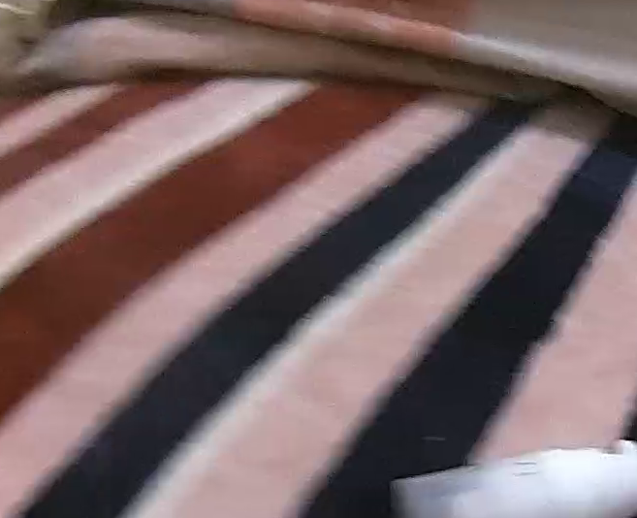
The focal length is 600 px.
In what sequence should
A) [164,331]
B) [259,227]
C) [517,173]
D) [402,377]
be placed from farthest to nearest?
[517,173], [259,227], [164,331], [402,377]

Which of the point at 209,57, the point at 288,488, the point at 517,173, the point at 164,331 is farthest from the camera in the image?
the point at 209,57

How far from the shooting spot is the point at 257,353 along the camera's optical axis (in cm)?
18.6

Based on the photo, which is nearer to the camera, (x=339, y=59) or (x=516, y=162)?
(x=516, y=162)

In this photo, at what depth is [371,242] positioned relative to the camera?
231mm

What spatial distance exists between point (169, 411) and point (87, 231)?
12.4 centimetres

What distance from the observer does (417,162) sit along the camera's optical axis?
0.933ft

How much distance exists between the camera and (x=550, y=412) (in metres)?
0.15

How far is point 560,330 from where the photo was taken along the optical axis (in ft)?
0.60

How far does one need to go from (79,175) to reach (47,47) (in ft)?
0.74

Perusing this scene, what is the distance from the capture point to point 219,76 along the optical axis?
414 mm

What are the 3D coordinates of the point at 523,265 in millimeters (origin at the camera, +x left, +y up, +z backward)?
(-75, -1, -212)

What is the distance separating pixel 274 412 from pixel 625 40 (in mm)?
263

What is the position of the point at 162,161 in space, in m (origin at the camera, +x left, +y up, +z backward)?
(0.084, 0.054, -0.309)

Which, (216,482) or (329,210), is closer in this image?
(216,482)

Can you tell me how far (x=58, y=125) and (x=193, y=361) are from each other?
0.901 ft

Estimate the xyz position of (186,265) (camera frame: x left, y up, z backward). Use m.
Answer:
(0.051, -0.001, -0.230)

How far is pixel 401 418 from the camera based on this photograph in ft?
0.52

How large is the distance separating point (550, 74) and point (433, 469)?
24.6 centimetres

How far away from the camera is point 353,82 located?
0.38m

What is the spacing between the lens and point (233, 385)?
176 millimetres

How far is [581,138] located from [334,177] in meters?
0.14

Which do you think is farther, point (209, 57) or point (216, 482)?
point (209, 57)
